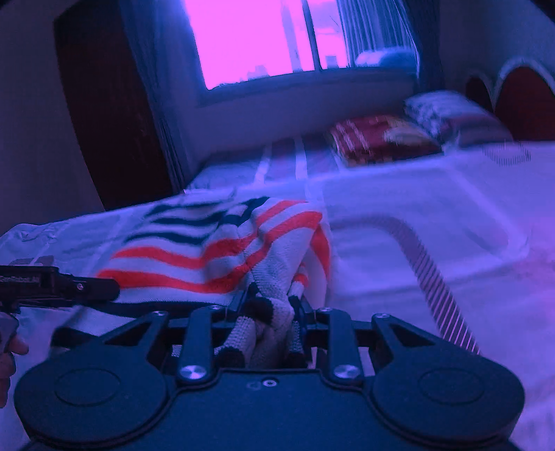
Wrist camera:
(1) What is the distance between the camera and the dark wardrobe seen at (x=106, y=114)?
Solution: 1.65 metres.
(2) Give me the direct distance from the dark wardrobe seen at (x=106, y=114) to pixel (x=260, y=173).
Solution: 1.49 metres.
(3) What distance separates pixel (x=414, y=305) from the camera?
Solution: 0.18 metres.
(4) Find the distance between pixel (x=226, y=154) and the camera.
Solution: 1.76 metres.
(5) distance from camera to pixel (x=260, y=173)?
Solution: 1.32 metres.
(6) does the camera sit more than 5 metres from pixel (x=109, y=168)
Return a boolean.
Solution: False
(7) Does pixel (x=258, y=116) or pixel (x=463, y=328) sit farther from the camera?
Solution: Pixel (x=258, y=116).
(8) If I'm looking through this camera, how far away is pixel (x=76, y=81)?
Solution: 1.45 metres.
